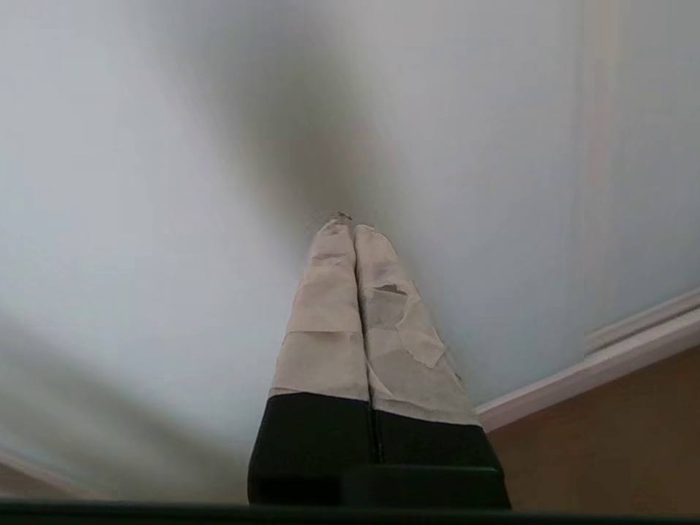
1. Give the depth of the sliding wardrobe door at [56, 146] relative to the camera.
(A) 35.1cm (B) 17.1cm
A
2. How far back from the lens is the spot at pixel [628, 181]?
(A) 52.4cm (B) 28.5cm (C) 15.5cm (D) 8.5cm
A
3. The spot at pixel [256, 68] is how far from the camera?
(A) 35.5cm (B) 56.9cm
A
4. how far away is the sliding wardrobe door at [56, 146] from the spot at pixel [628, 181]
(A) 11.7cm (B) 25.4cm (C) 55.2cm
C
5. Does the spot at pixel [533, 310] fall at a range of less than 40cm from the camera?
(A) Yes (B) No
B
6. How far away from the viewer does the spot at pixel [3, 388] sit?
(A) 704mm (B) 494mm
B
